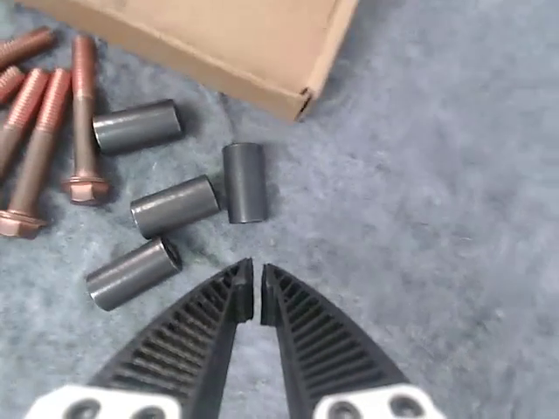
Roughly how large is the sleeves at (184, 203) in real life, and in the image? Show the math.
Physical size ≈ 3.5 cm
Endpoints: (135, 222), (215, 192)
Size in the image = sqrt((215 - 135)^2 + (222 - 192)^2) = 85 px
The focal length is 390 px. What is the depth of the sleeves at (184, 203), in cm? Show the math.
Depth = focal length * physical size / size in the image = 390 * 3.5 / 85 = 16.1 cm
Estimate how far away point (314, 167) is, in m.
0.187
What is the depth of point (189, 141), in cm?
18.2
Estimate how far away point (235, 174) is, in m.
0.168
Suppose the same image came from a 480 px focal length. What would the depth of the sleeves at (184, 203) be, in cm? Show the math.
Depth = focal length * physical size / size in the image = 480 * 3.5 / 85 = 19.8 cm
